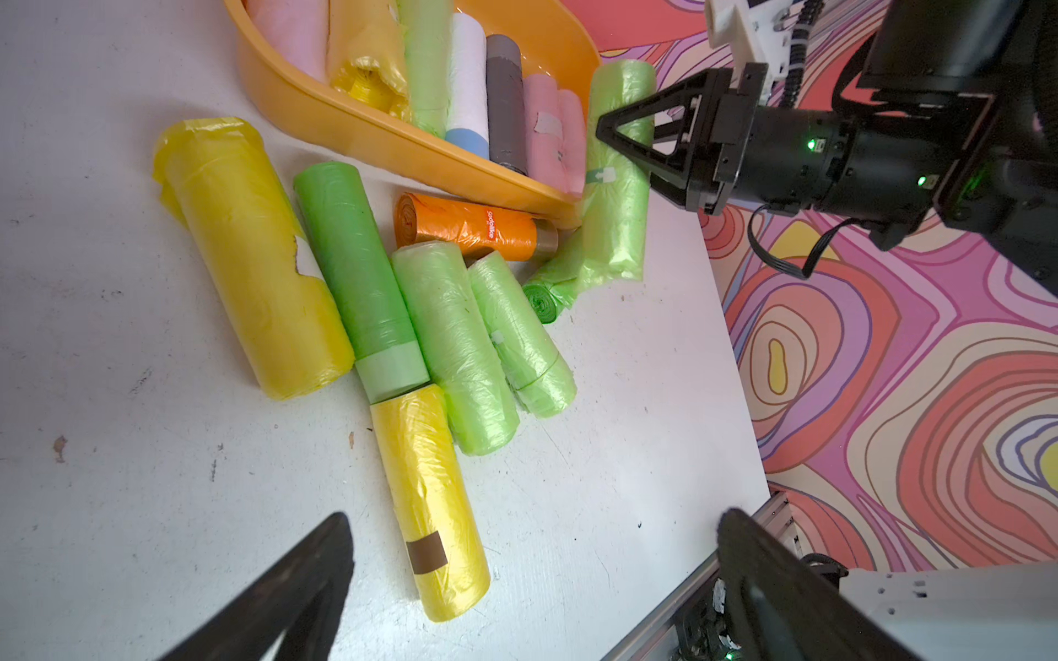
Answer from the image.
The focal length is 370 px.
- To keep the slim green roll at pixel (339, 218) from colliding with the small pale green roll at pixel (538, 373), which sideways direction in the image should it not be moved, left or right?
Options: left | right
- right
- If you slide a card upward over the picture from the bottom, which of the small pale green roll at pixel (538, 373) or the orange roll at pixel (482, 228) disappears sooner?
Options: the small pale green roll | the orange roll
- the small pale green roll
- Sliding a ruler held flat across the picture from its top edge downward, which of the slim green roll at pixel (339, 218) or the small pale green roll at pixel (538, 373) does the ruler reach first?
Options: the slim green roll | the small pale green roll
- the slim green roll
